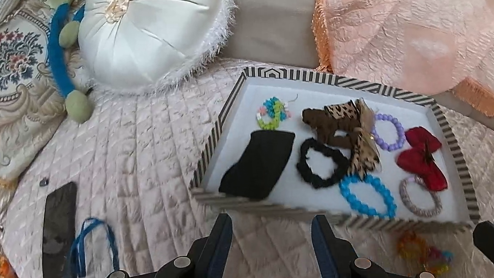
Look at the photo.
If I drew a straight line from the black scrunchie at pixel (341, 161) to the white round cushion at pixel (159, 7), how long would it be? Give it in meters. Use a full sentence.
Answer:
The Euclidean distance from the black scrunchie at pixel (341, 161) to the white round cushion at pixel (159, 7) measures 0.368 m.
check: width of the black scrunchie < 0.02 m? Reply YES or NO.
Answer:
NO
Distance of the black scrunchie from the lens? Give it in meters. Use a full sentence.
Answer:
From where the picture was taken, the black scrunchie is about 0.251 m away.
